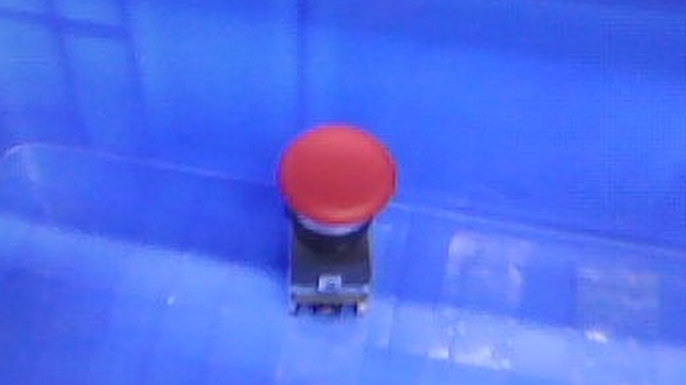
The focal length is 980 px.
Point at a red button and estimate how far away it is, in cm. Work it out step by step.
Pixel: (338, 174)
Endpoints: (279, 165), (393, 184)
Apparent span = sqrt((393 - 279)**2 + (184 - 165)**2) = 116 px
Actual span ~ 3.8 cm
Depth = focal length * actual span / apparent span = 980 * 3.8 / 116 = 32.1 cm
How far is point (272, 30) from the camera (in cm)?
33.5
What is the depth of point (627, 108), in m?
0.33
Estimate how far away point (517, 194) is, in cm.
37.6
